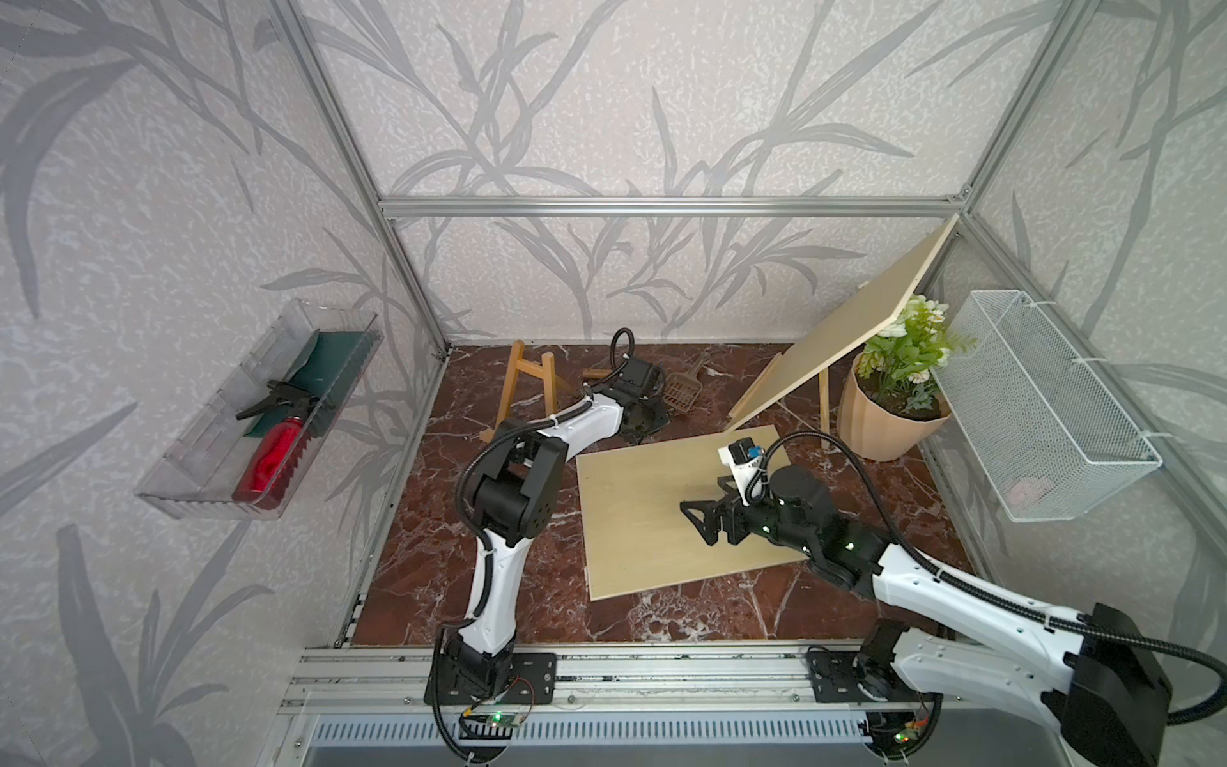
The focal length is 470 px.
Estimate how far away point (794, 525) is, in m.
0.609
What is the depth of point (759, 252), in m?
1.077
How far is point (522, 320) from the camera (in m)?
1.218
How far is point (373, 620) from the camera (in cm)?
81.4
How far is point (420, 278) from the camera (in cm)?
110.1
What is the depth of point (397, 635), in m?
0.802
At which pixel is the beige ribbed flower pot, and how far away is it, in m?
(866, 429), 0.932 m
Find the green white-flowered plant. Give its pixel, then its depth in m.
(907, 356), 0.840 m
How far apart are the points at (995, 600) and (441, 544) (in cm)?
86.0
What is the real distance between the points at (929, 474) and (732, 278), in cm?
60.8
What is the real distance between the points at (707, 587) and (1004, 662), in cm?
43.4
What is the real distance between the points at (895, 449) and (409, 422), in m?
1.089
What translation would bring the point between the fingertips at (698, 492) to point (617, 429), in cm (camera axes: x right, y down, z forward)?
-13.2, -10.5, -2.2
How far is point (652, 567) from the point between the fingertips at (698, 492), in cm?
19.3
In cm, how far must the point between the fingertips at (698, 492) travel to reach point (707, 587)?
20.3
